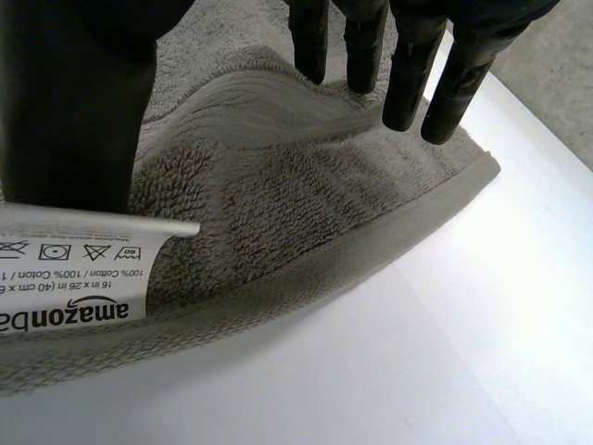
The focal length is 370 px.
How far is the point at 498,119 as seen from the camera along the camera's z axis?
1.525 ft

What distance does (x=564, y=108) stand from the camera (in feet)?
1.78

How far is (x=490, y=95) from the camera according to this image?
521 millimetres

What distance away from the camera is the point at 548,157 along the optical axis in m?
0.47

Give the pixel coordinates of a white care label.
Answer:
(74,269)

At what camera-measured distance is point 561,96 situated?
1.776 ft

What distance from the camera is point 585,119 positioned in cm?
52.8

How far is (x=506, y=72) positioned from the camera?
584 millimetres

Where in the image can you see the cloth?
[278,185]

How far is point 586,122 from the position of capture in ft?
1.73
